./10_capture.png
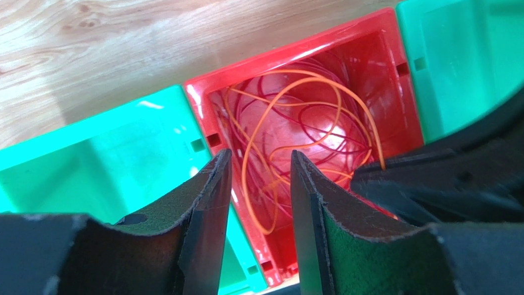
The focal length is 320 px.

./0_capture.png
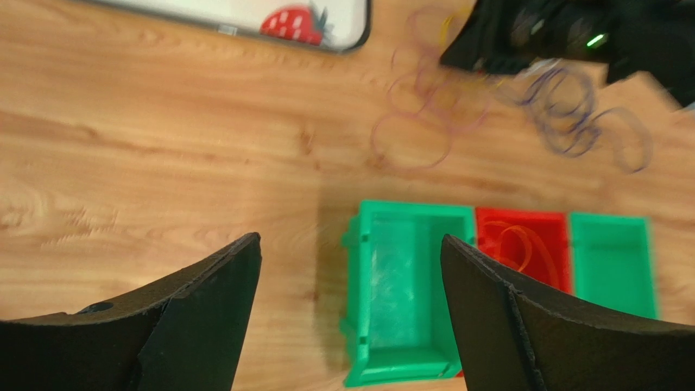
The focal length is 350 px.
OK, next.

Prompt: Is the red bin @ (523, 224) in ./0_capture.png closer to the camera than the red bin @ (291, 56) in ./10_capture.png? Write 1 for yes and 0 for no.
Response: 0

